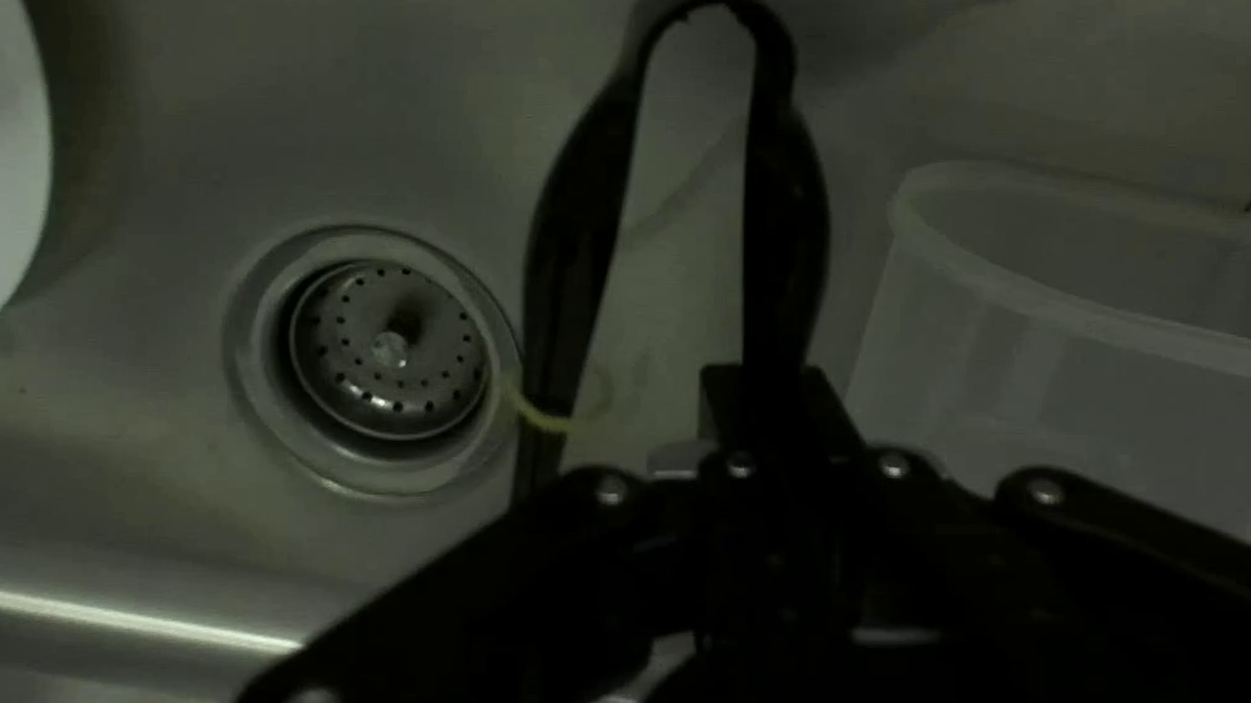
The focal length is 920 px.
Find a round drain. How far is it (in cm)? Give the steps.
Pixel: (390, 353)
Endpoints: (315, 280), (458, 423)
Apparent span = √((458 - 315)² + (423 - 280)²) = 202 px
Real span ≈ 7.5 cm
Distance from the camera = focal length × real span / apparent span = 920 × 7.5 / 202 = 34.2 cm
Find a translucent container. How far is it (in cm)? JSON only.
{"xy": [1121, 335], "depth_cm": 19.5}
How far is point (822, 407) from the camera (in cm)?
14.9
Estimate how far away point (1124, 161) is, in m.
0.28
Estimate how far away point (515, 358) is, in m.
0.34
